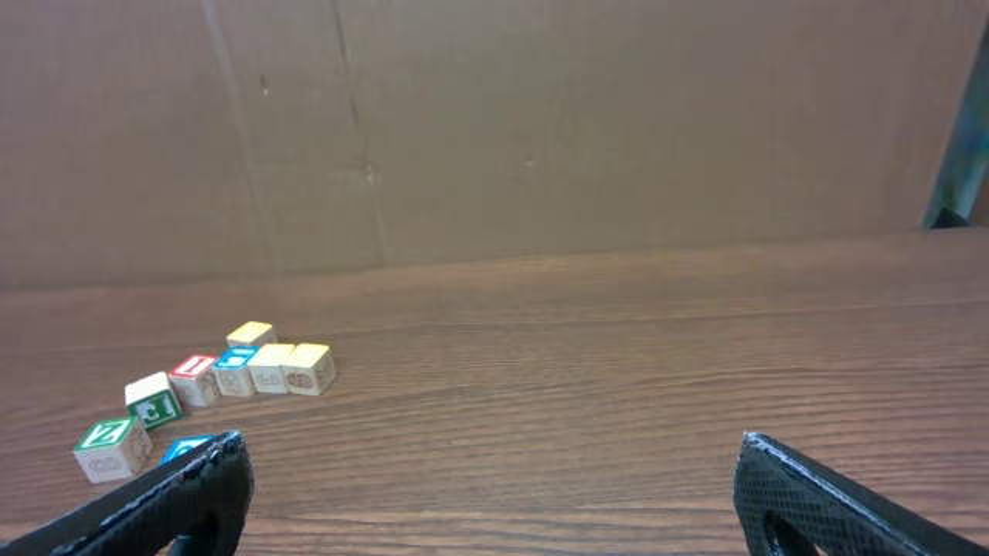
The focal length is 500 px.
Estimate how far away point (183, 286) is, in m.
0.650
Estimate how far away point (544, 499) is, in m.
0.304
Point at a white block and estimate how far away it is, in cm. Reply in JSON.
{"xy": [266, 362], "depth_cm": 41.3}
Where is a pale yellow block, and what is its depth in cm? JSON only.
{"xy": [255, 332], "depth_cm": 45.8}
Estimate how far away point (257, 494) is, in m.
0.327
